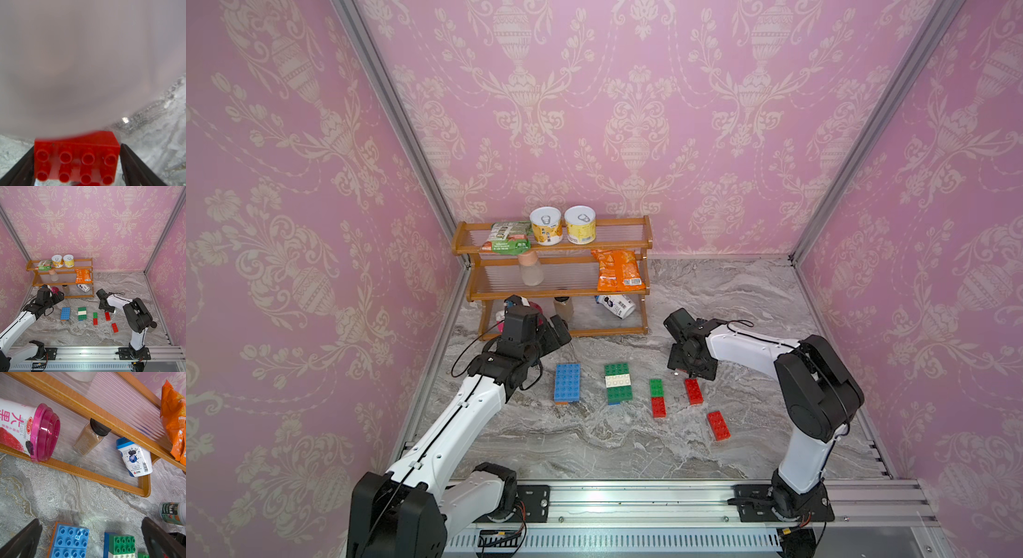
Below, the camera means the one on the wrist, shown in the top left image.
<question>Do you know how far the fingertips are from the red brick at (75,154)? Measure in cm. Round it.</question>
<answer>2 cm.</answer>
